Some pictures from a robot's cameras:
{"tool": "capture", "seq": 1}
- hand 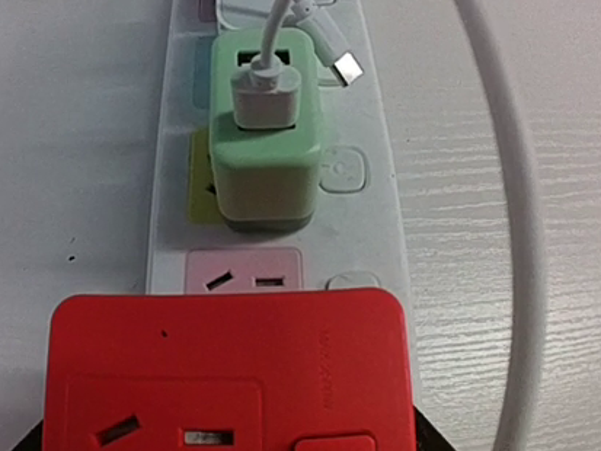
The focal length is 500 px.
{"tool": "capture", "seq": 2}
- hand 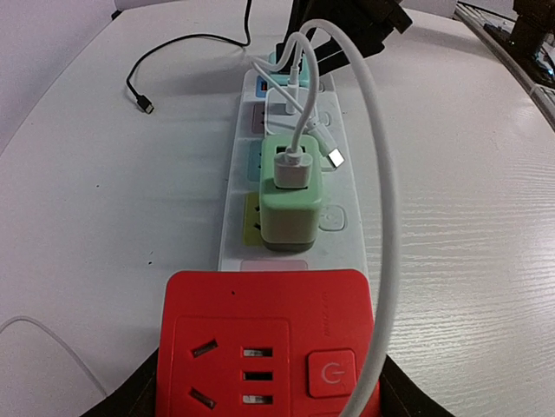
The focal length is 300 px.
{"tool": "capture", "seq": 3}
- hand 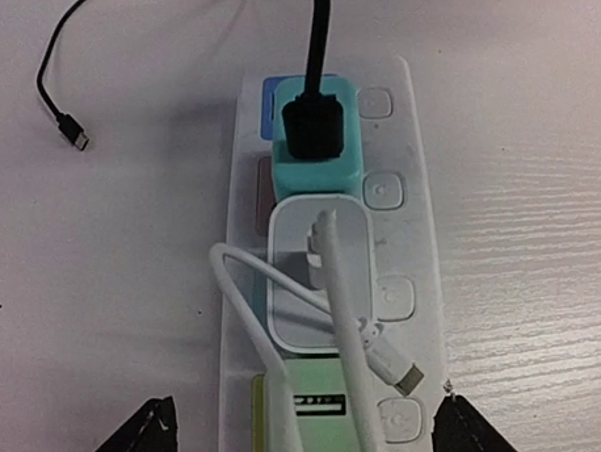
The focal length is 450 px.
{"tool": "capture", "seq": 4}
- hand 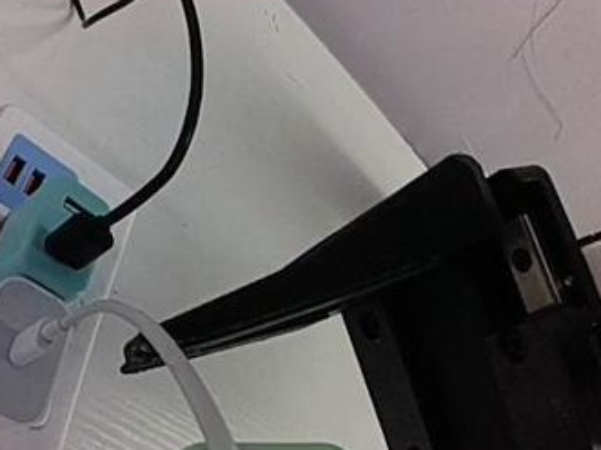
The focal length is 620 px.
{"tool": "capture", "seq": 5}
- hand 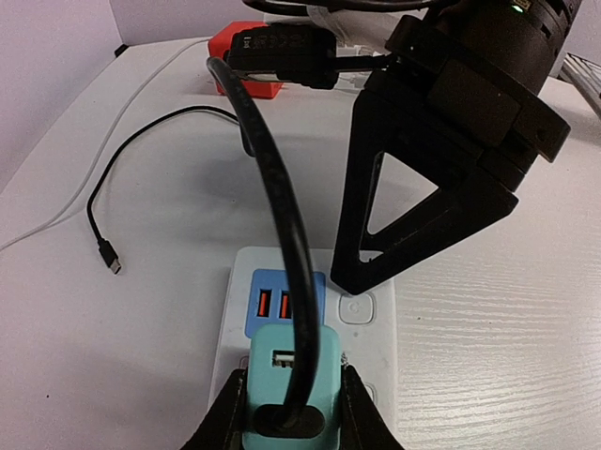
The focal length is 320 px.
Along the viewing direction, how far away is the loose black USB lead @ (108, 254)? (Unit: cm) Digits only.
18.5
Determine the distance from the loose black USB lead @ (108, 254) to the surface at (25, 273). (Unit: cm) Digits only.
8.7
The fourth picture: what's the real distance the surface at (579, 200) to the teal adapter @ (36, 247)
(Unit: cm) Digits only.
69.5
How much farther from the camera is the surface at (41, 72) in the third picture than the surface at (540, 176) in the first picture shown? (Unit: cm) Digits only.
5.4
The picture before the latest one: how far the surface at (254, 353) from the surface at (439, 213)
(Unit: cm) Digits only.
23.6
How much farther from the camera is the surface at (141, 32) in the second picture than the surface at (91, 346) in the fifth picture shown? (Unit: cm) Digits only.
23.4
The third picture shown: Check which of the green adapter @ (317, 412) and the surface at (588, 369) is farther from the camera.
surface at (588, 369)
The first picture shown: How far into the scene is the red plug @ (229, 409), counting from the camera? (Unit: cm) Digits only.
7.4
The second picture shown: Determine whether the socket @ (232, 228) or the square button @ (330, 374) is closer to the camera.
square button
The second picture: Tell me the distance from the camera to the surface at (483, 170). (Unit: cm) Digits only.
21.8
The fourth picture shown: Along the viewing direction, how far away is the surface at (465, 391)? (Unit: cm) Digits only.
15.3
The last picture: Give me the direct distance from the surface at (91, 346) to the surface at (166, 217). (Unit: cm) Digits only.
9.9
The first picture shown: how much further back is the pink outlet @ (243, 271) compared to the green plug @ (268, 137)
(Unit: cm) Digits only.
2.3
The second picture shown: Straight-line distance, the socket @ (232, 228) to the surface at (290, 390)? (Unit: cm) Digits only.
10.3
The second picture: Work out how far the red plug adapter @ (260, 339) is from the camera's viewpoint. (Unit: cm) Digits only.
7.3
